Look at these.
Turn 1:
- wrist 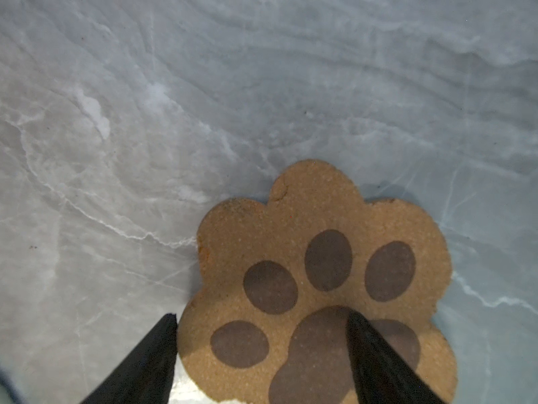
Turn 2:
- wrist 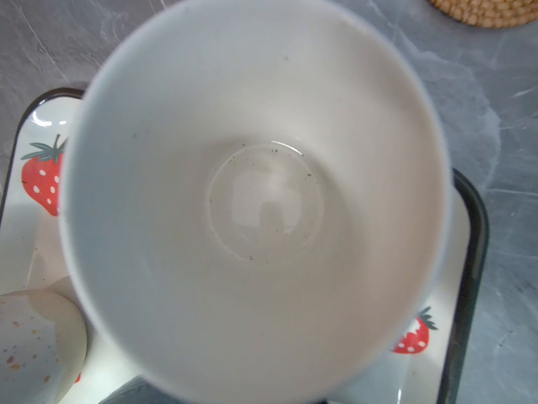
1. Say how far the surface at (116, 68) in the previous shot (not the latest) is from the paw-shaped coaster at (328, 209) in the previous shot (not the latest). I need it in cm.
11.1 centimeters
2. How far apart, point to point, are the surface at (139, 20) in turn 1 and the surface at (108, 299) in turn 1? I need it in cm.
12.2 centimeters
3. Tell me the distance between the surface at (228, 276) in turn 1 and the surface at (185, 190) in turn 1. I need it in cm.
4.1 centimeters
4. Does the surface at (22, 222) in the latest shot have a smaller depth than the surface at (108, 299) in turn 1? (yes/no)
No
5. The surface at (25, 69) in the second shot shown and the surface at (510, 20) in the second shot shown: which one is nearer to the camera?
The surface at (510, 20) in the second shot shown
